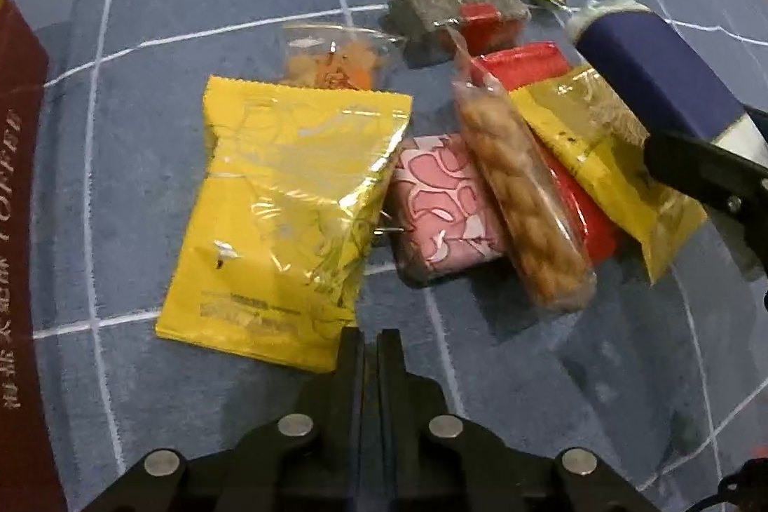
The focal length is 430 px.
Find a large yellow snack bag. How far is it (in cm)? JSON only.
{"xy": [268, 277], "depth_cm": 12.3}
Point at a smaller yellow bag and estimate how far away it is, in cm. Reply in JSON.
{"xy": [579, 118], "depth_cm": 15.9}
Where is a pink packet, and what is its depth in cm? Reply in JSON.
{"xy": [439, 200], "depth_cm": 13.8}
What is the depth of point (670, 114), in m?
0.11
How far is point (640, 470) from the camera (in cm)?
13.6
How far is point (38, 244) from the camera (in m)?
0.14
